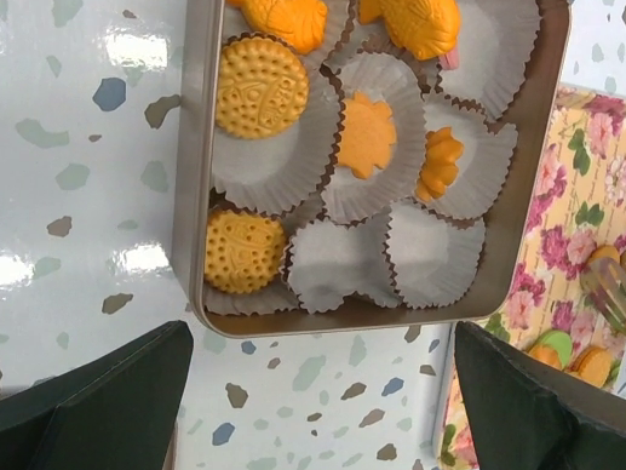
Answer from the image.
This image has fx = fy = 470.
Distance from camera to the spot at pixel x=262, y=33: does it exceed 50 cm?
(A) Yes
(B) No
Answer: (B) No
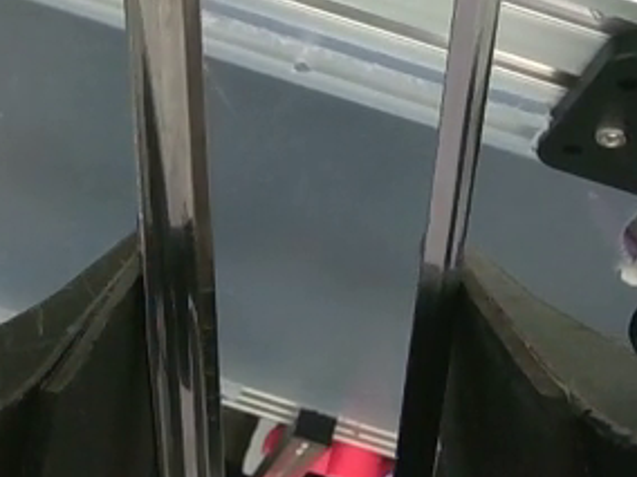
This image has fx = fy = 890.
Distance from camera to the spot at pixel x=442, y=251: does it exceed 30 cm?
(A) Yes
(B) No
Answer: (B) No
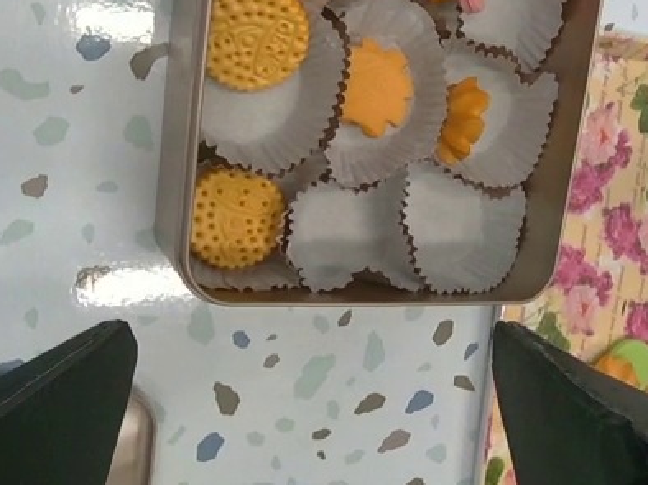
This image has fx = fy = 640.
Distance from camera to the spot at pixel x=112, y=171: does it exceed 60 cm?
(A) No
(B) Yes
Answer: (A) No
